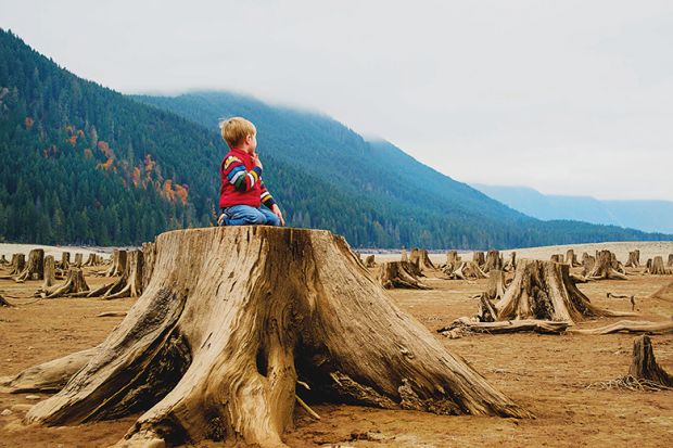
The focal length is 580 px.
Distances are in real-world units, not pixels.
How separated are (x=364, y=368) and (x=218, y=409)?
3.76 feet

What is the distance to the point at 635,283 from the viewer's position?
58.3 feet

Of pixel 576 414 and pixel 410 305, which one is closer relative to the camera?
pixel 576 414

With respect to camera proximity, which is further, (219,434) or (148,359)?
(148,359)

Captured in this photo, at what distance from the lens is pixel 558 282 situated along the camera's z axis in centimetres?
934

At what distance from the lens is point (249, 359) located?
3.75 m

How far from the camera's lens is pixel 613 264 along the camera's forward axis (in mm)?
23016

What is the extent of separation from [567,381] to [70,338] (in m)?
6.05

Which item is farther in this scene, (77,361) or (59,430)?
(77,361)

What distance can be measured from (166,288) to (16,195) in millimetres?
81566

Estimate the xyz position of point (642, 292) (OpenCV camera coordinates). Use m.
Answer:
(7.70, 1.72, 14.71)

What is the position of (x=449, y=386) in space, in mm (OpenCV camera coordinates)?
(778, 1117, 4004)

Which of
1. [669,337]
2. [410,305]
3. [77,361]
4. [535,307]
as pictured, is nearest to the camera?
[77,361]

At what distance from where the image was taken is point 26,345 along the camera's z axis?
7.12 m

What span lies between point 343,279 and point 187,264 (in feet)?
3.84

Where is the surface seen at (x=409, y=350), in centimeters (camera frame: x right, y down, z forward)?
(52, 90, 412)

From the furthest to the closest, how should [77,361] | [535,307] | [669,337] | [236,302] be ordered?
[535,307] → [669,337] → [77,361] → [236,302]

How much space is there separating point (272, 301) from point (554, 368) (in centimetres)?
330

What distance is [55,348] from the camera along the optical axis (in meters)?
6.88

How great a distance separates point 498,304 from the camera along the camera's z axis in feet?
30.7

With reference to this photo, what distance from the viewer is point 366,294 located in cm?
433

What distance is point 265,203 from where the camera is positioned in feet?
18.7

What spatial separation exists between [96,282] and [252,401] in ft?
61.0
